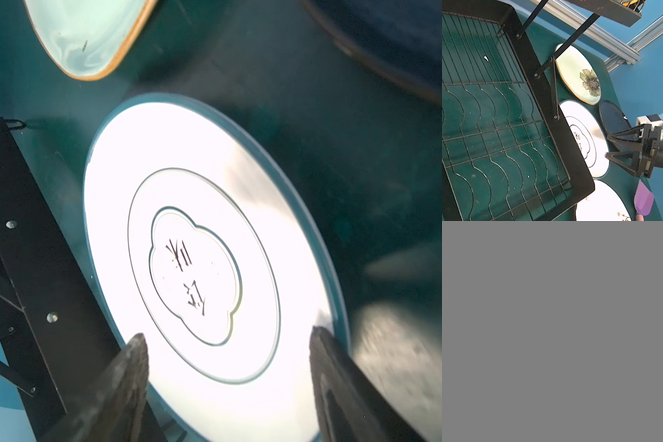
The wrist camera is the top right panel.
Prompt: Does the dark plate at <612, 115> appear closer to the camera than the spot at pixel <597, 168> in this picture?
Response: no

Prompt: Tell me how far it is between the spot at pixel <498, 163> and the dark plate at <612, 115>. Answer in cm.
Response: 47.9 centimeters

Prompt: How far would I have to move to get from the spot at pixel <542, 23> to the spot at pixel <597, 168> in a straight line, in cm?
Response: 42.0 centimeters

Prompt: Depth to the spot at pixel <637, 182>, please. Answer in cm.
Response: 70.7 centimeters

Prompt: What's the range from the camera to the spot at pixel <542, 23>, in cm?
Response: 70.7 centimeters

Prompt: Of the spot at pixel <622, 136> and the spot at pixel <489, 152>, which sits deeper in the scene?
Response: the spot at pixel <622, 136>

